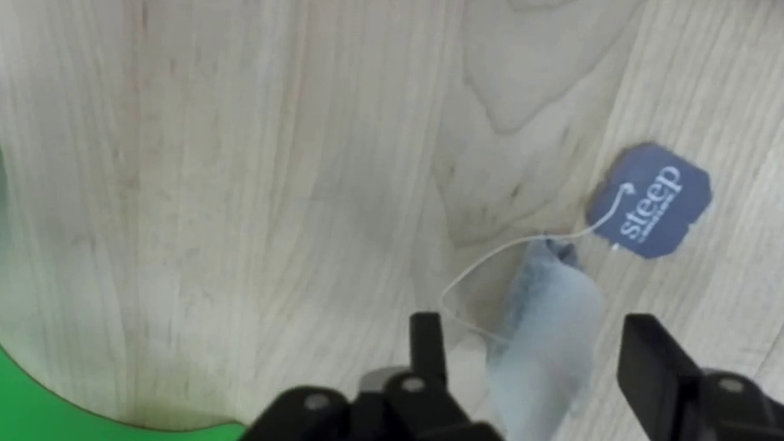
Input: 1.3 cm of clearance, enough for the dark tag? (yes/no)
Output: No.
Input: If you measured straight from the dark tag near (x=649, y=201) to the teabag near (x=547, y=356) with a ruler, what would you get?
Output: 5.3 cm.
Input: Depth reading at the teabag?
Output: 15.6 cm.
